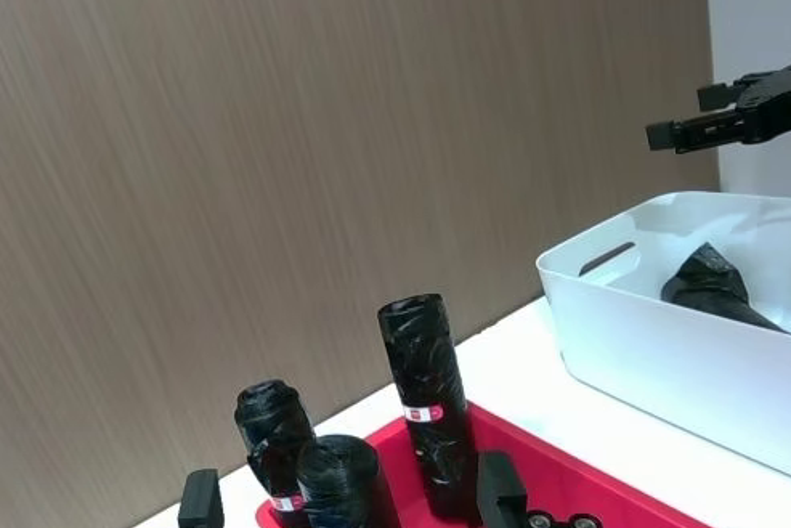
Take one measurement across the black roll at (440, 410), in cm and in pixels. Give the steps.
Physical span ≈ 4.3 cm
Edge pixels: (406, 419), (465, 405)
Apparent span = sqrt((465 - 406)^2 + (419 - 405)^2) = 61 px
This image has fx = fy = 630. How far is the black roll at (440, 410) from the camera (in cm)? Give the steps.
Distance from the camera = focal length * physical span / apparent span = 630 * 4.3 / 61 = 44.4 cm
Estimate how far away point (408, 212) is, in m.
0.641
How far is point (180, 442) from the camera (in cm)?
57.7
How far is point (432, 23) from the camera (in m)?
0.611
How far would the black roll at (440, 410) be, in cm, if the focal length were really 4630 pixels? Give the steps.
Distance from the camera = focal length * physical span / apparent span = 4630 * 4.3 / 61 = 326.4 cm
